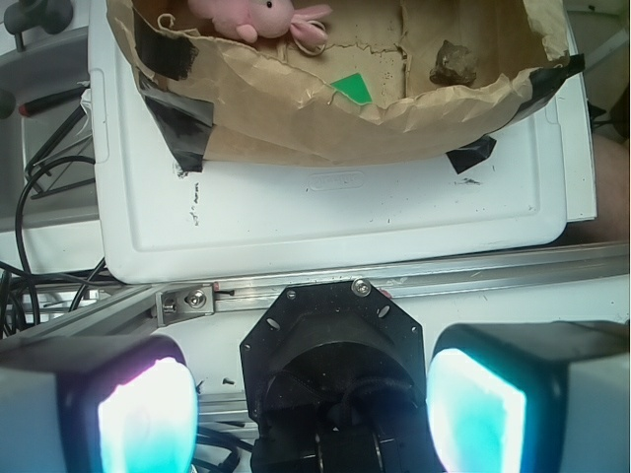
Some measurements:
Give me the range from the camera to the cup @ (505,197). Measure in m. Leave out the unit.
not in the image

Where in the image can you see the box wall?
(295,117)

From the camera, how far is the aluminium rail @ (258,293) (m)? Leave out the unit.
0.301

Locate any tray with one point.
(325,212)

